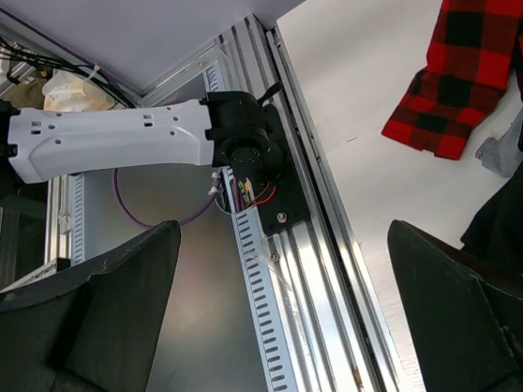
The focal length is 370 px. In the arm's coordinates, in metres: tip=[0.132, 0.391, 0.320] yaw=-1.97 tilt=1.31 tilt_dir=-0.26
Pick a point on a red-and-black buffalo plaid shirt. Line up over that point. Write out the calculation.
Red-and-black buffalo plaid shirt: at (483, 30)
Where the gripper would land: (417, 294)
Gap right in the picture ≈ 0.118 m
Gap up in the picture ≈ 0.265 m
Picture right, in the arm's axes = (cos(yaw), sin(yaw)) = (cos(-1.97), sin(-1.97)) = (-0.389, -0.921)
Picture up, in the arm's axes = (-sin(yaw), cos(yaw)) = (0.921, -0.389)
Move = gap right × picture right + gap up × picture up = 0.118 × (-0.389, -0.921) + 0.265 × (0.921, -0.389) = (0.198, -0.212) m
Target = tip + move = (0.132, 0.391) + (0.198, -0.212) = (0.330, 0.179) m
Distance to move = √(0.198² + (-0.212)²) = 0.290 m
Already lined up (within 0.02 m)? 0.290 ≥ 0.02, so no
